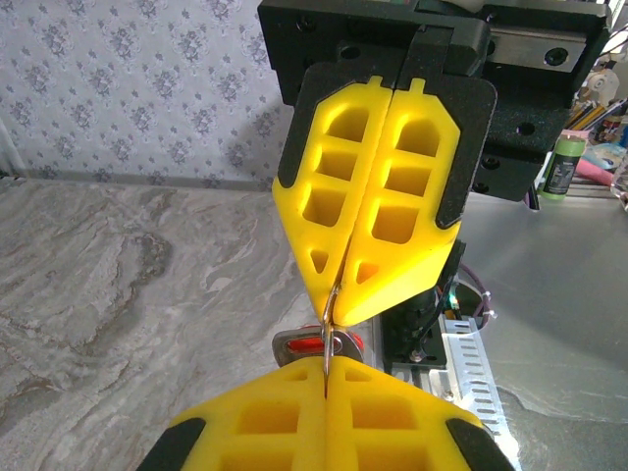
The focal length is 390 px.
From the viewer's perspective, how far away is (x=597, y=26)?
0.347 ft

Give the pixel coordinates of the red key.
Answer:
(314, 344)

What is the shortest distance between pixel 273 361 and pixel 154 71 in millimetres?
539

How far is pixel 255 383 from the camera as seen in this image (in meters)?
0.08

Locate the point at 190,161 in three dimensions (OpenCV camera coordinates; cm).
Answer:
(-25.4, -14.8, 76.2)

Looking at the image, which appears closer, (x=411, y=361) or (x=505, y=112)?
(x=505, y=112)

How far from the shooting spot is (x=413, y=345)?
43.5 cm

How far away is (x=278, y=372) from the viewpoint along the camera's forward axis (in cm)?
8.2

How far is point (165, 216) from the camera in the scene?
2.087ft

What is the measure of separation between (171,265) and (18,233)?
266 mm

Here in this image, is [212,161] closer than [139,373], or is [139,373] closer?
[139,373]

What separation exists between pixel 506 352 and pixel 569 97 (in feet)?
1.29

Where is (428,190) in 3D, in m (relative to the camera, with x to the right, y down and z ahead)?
(0.028, -0.011, 0.097)

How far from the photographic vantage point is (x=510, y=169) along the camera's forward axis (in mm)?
141

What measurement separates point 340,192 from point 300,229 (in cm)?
1.4

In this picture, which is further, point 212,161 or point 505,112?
point 212,161

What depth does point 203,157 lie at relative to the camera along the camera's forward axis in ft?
2.48

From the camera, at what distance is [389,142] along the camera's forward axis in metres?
0.10
